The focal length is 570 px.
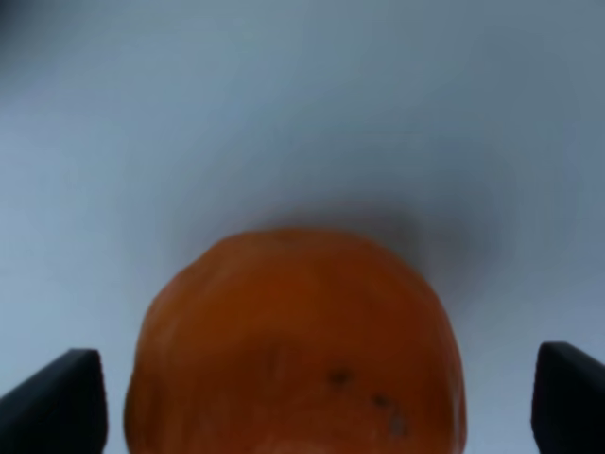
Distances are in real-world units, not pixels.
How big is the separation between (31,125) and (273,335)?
0.294 feet

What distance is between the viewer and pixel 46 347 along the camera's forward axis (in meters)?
0.17

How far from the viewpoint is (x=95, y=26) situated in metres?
0.14

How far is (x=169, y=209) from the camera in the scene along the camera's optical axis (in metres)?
0.16

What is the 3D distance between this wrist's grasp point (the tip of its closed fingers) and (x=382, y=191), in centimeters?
5.7

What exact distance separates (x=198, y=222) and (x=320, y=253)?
5.1cm

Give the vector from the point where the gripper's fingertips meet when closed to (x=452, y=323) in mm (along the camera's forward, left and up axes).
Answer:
(46, -39, 4)

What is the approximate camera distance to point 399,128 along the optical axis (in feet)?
0.49

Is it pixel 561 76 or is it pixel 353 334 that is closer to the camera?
pixel 353 334

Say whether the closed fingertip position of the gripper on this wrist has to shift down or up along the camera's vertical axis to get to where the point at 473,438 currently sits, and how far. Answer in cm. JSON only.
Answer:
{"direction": "down", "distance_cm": 3.3}

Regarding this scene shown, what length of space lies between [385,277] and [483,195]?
0.174 feet

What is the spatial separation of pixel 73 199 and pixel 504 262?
12.0cm

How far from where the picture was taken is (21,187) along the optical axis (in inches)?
6.07

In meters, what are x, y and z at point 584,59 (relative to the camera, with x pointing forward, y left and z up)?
(0.146, -0.072, 0.044)

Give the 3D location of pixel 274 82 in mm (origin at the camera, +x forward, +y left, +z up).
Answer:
(147, 7, 38)

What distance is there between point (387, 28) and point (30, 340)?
0.13 m

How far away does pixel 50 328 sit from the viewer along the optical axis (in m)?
0.17

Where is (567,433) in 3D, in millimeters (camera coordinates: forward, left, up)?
(105, -49, -37)

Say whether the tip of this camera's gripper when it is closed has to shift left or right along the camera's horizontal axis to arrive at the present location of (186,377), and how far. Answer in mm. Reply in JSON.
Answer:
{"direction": "left", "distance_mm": 27}

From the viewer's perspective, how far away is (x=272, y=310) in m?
0.11

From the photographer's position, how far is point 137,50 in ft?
0.47

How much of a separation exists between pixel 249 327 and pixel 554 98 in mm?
100

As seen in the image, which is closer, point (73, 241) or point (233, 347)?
point (233, 347)

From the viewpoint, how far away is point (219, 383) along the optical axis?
110 millimetres

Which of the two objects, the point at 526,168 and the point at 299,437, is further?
the point at 526,168
